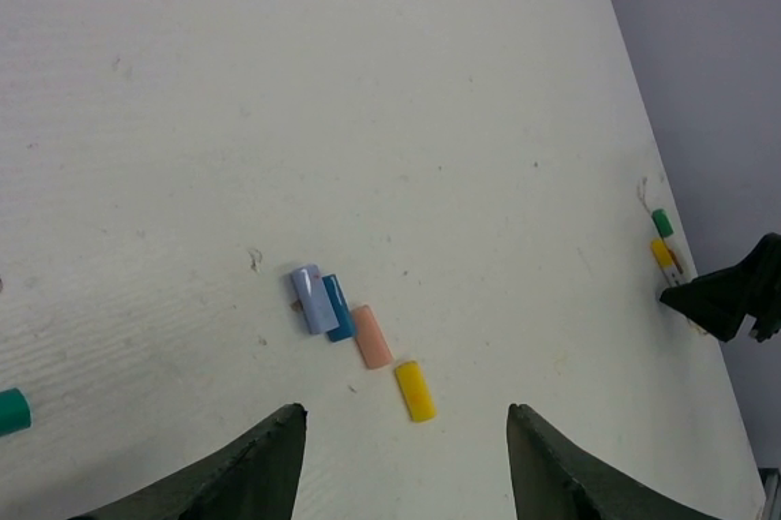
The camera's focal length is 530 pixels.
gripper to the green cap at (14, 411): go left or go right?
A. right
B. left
B
